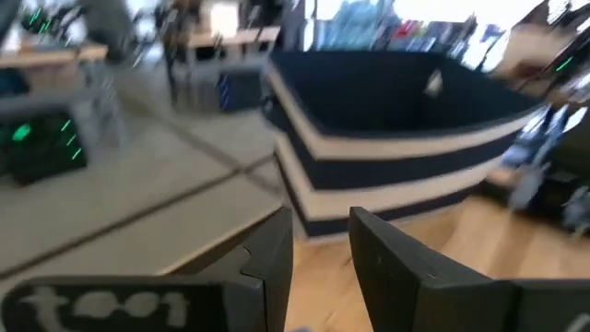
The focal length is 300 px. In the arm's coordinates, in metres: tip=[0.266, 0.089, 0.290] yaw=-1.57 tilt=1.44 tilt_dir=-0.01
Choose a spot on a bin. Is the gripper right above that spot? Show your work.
Bin: at (390, 148)
Spot straight below the gripper: below the image
Gap right in the image: about 0.103 m
Gap up in the image: about 0.235 m
Image right, in the arm's axes = (cos(yaw), sin(yaw)) = (cos(-1.57), sin(-1.57)) = (0.001, -1.000)
Image up, in the arm's axes = (-sin(yaw), cos(yaw)) = (1.000, 0.001)
Move = gap right * image right + gap up * image up = 0.103 * (0.001, -1.000) + 0.235 * (1.000, 0.001) = (0.235, -0.103) m
Target = tip + move = (0.266, 0.089) + (0.235, -0.103) = (0.501, -0.014) m
Length of the move = sqrt(0.235^2 + (-0.103)^2) = 0.257 m
Lined up (within 0.02 m)? 0.257 >= 0.02, so no
